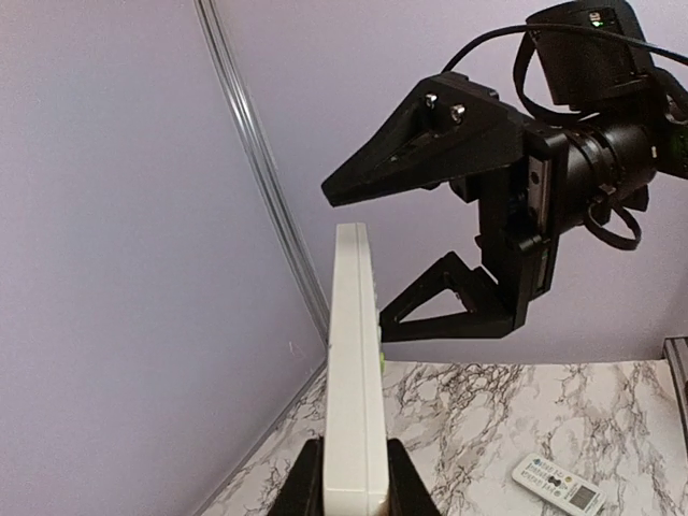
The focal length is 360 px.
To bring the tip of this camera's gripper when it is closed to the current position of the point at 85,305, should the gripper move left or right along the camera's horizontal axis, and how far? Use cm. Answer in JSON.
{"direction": "left", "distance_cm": 37.9}

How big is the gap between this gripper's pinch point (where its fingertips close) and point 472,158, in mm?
106

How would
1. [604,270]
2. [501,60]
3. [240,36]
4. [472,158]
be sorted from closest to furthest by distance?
[472,158]
[501,60]
[604,270]
[240,36]

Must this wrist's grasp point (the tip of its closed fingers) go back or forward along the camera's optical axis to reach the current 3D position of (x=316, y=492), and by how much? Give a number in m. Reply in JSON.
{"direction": "back", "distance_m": 0.024}

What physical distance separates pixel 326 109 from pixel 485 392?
572 millimetres

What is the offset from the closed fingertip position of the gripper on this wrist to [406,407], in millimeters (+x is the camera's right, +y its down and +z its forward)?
(99, 201, 517)

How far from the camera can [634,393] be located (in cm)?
42.6

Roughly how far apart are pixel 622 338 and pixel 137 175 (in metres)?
0.870

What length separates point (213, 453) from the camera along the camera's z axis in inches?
22.40

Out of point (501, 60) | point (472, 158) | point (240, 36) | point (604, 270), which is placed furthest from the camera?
point (240, 36)

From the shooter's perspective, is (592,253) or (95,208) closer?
(95,208)

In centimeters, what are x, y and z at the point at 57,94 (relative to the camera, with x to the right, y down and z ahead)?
(-43.6, -25.4, 37.6)

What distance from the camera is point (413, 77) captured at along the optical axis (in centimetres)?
51.4

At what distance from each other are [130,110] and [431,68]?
1.601 ft

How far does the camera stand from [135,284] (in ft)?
1.621

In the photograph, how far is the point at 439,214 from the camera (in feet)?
1.977

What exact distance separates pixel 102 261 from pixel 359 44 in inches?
20.74

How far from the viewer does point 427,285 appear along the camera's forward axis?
226 millimetres

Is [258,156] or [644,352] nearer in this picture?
[644,352]

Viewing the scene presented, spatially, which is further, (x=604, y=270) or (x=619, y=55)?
(x=604, y=270)

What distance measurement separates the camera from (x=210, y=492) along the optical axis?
0.532 meters

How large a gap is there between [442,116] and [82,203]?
0.513 meters

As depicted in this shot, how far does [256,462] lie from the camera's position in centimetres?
58.2

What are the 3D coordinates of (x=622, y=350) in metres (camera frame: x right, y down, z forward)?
(0.496, 0.156, 0.522)

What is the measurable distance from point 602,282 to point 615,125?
0.446 metres

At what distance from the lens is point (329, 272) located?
30.88 inches

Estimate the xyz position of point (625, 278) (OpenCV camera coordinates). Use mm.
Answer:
(448, 22, 478)
